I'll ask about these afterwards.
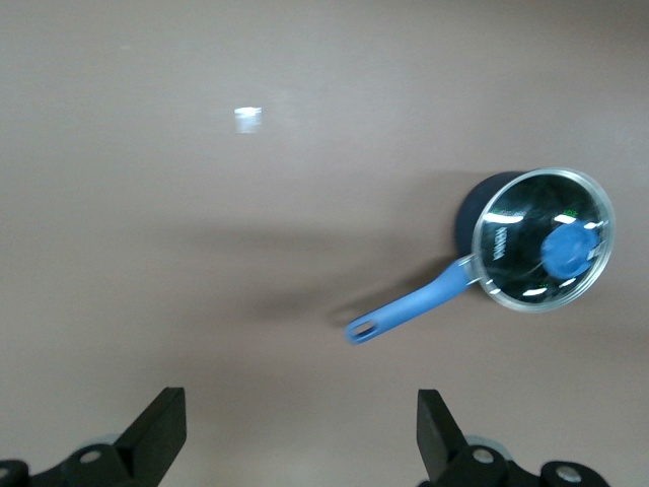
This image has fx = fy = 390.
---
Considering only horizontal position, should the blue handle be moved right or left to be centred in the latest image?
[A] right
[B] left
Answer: B
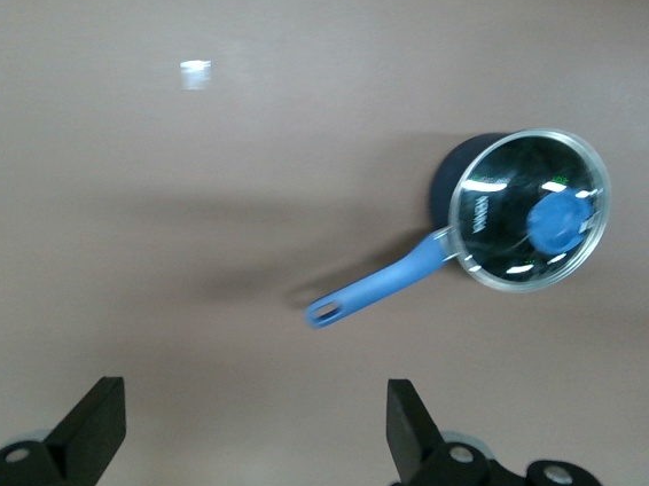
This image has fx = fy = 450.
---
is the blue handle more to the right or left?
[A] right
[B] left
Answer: A
